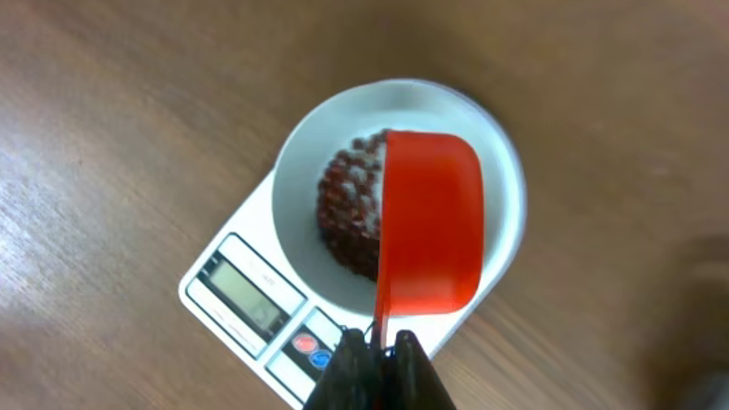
In camera coordinates, the spot at (15, 240) has a depth of 336 mm.
In camera coordinates, the spot at (228, 380) has a depth of 314 mm.
In camera coordinates, the spot at (121, 159) has a depth of 332 mm.
In camera coordinates, the spot at (629, 270) has a depth of 289 mm.
In camera coordinates, the spot at (355, 82) has a depth of 316 mm.
In camera coordinates, the spot at (488, 391) has a depth of 295 mm.
